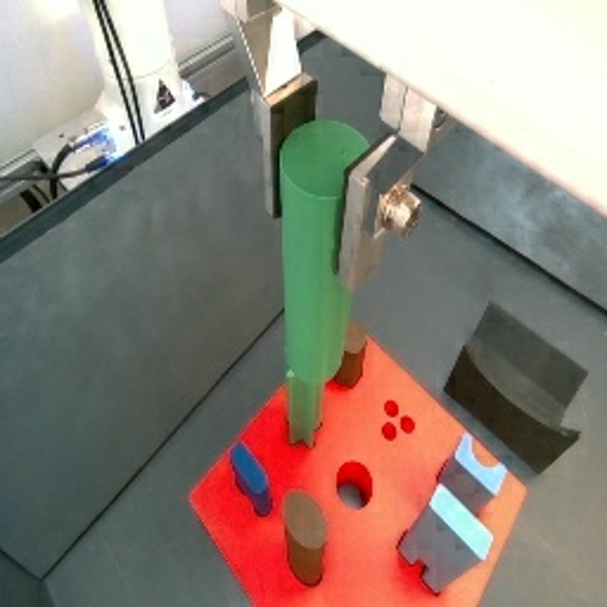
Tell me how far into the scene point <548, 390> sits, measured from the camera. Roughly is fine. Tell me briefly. Somewhere near 444 mm.
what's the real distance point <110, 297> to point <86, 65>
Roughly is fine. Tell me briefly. Close to 616 mm.
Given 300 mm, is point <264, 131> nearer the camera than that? yes
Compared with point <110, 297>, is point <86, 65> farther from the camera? yes
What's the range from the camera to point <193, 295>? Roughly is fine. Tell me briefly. 441 mm from the camera.
